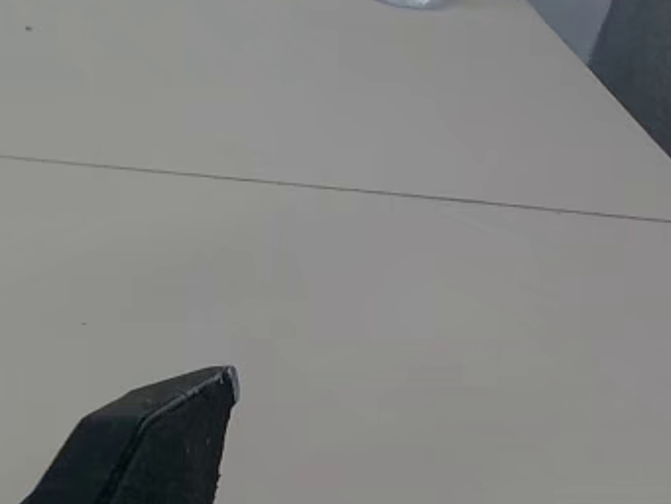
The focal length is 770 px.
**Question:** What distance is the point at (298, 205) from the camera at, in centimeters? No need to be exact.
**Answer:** Somewhere near 29 centimeters.

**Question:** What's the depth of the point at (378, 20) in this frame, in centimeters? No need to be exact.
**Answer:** Estimated at 49 centimeters.

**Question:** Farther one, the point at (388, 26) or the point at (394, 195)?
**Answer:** The point at (388, 26) is further.

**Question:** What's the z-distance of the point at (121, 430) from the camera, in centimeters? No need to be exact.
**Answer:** The depth is 8 centimeters.

